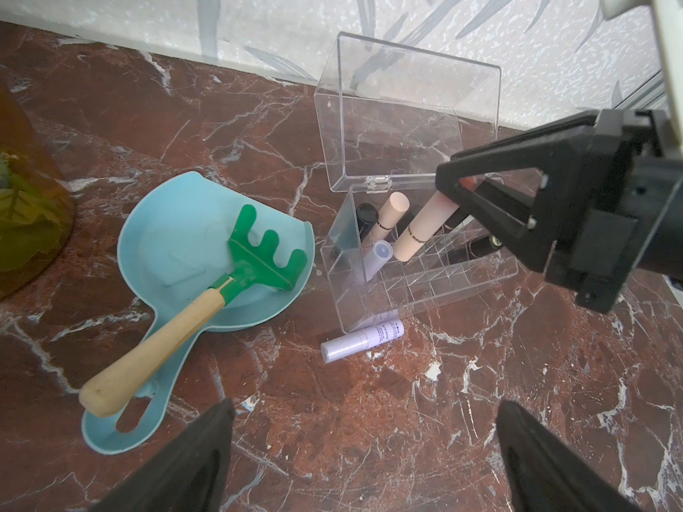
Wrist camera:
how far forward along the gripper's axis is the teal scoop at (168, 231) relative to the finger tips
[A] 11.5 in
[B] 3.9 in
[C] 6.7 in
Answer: [C] 6.7 in
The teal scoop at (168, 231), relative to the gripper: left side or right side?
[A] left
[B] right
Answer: [A] left
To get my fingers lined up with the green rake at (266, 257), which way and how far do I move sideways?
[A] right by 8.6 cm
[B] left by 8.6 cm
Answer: [B] left by 8.6 cm
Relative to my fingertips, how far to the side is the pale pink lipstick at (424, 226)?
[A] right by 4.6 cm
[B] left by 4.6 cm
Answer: [A] right by 4.6 cm
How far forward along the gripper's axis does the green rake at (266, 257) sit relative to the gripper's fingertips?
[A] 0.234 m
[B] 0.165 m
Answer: [B] 0.165 m
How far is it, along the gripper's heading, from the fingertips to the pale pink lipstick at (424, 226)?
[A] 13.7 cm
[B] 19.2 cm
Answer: [A] 13.7 cm
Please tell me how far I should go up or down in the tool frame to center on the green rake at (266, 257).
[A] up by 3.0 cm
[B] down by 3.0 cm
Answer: [B] down by 3.0 cm
